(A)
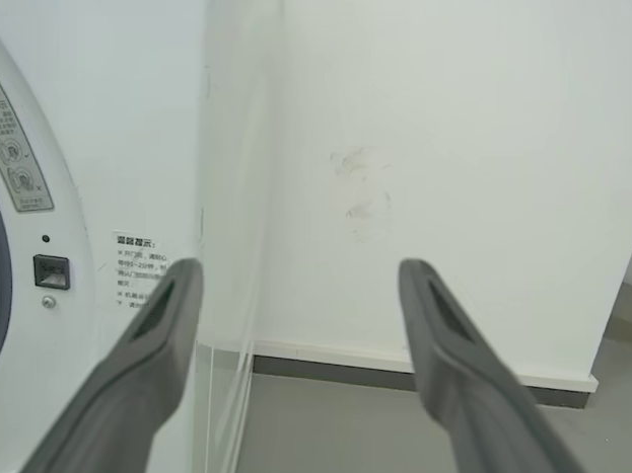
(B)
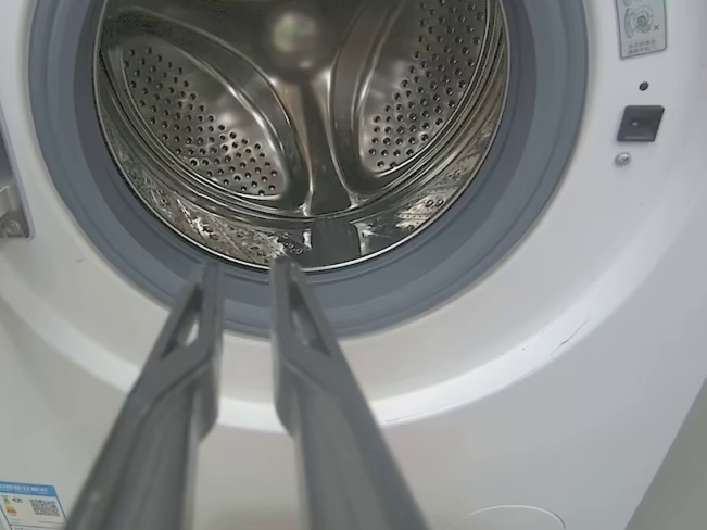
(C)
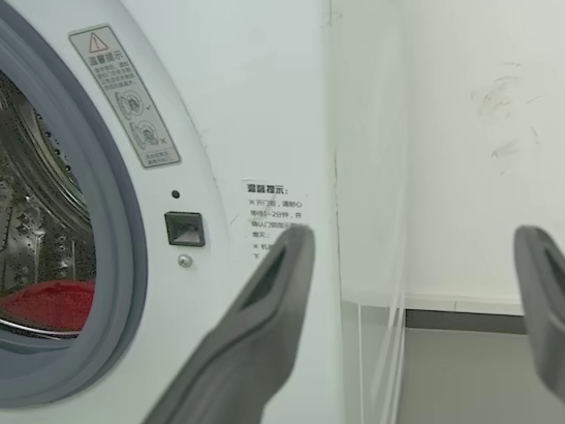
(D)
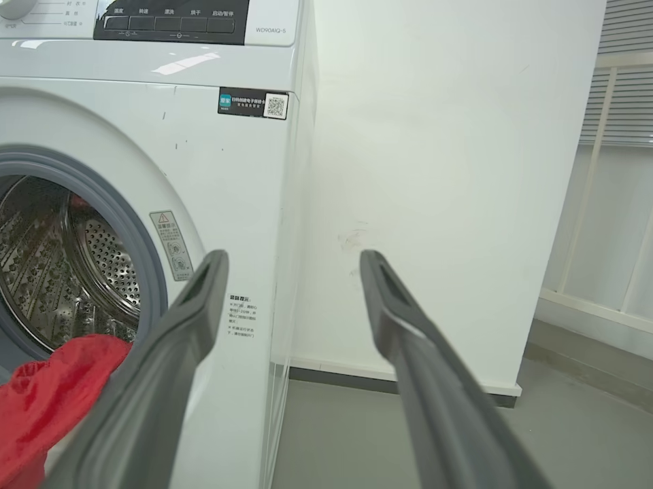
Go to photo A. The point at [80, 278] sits 32 centimeters from the camera.
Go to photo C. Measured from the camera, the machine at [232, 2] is 26 centimeters away.
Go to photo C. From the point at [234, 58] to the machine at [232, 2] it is 3 centimeters.
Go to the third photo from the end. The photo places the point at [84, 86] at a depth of 33 centimeters.
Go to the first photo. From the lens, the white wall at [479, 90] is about 89 centimeters away.
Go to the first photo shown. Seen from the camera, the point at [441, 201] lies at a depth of 95 centimeters.
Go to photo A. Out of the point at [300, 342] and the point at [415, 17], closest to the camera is the point at [415, 17].
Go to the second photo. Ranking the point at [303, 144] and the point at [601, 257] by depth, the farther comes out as the point at [303, 144].
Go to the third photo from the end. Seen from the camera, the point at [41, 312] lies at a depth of 39 centimeters.
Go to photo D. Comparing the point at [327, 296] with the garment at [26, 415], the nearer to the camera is the garment at [26, 415].
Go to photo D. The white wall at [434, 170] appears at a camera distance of 97 centimeters.
